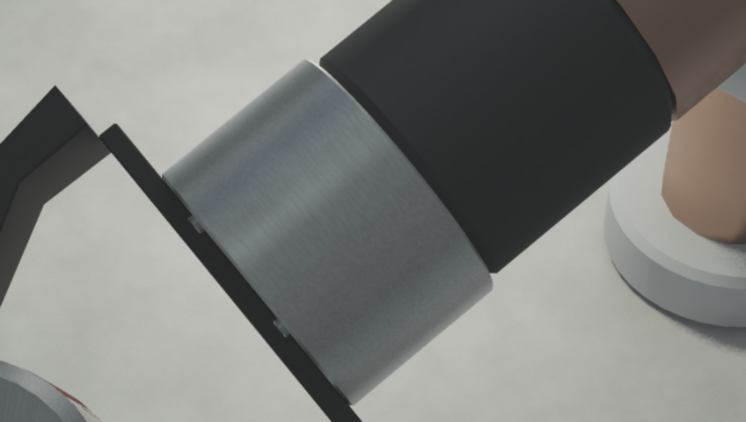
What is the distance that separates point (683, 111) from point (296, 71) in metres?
0.099

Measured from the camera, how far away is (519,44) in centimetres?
43.8

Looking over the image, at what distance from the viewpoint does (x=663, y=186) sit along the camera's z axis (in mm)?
889

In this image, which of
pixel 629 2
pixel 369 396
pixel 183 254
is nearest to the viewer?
pixel 629 2

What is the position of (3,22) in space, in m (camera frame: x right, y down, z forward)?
(-0.209, -0.107, 1.034)

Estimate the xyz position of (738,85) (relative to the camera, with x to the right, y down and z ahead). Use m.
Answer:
(0.159, -0.054, 0.793)

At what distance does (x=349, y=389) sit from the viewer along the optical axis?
448 millimetres

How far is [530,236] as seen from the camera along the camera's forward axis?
0.458 meters

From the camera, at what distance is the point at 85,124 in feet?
1.537

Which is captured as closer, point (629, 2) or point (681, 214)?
point (629, 2)

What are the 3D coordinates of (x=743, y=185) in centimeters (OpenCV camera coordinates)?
(17.1, -1.2, 84.3)

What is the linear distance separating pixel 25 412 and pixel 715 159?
1.530 feet

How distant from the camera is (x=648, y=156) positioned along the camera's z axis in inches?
35.96

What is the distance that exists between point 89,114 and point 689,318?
0.337m

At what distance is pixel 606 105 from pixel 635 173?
0.466m

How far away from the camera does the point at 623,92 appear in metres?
0.445

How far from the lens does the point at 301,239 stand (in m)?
0.430

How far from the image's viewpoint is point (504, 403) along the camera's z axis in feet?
2.778

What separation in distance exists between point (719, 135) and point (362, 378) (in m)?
0.419

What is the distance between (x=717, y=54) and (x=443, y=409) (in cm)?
41.4

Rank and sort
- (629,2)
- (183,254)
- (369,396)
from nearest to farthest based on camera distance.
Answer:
(629,2)
(369,396)
(183,254)

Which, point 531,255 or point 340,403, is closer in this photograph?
point 340,403
